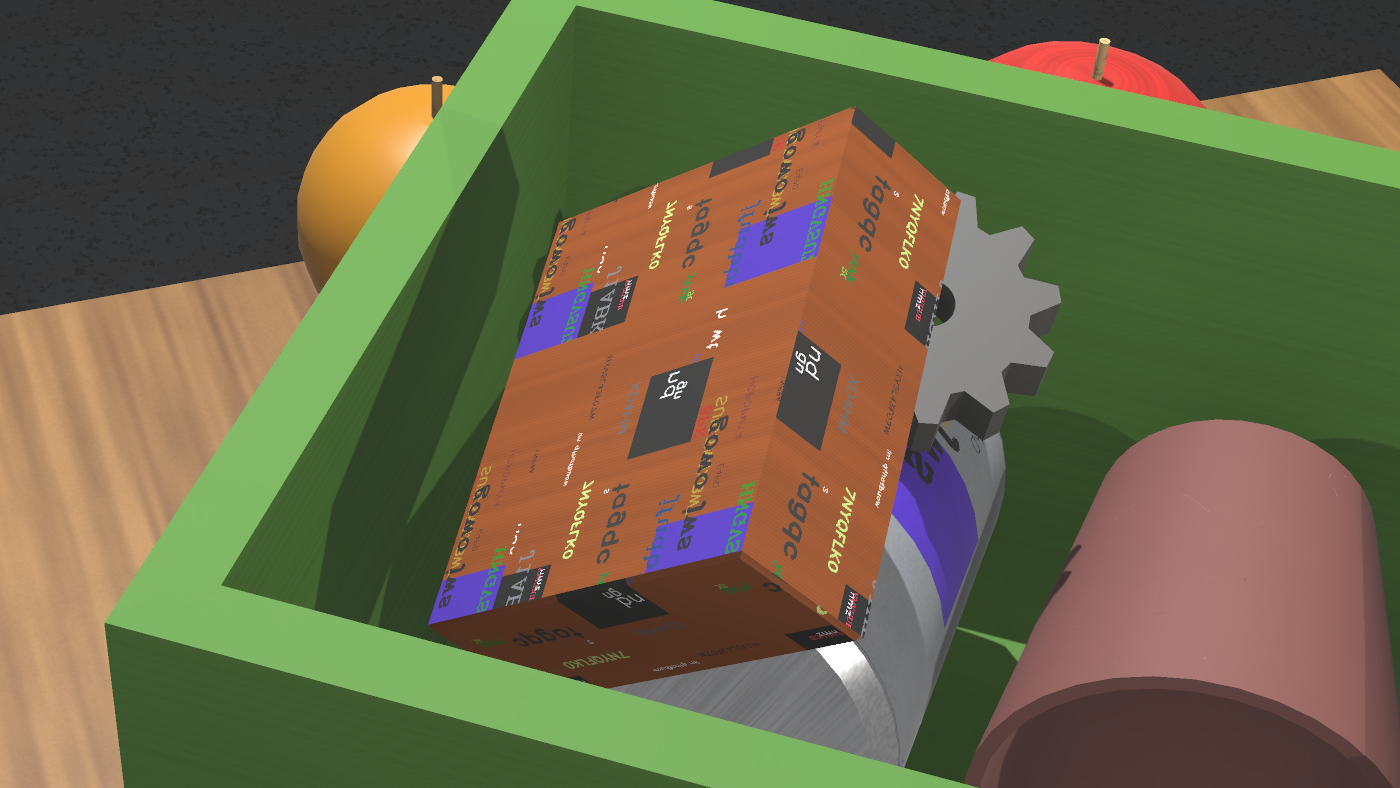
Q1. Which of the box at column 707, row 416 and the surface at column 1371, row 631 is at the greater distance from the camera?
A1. surface at column 1371, row 631

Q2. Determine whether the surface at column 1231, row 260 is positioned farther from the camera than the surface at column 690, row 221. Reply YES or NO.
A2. YES.

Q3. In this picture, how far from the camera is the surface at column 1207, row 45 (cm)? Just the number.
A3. 233.6

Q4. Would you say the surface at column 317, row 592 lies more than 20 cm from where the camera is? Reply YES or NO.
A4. YES.

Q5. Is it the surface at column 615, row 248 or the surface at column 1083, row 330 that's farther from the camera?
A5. surface at column 1083, row 330

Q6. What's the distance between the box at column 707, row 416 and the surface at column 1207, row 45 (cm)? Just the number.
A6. 205.6

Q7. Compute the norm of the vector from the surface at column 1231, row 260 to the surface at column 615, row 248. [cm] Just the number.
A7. 14.2

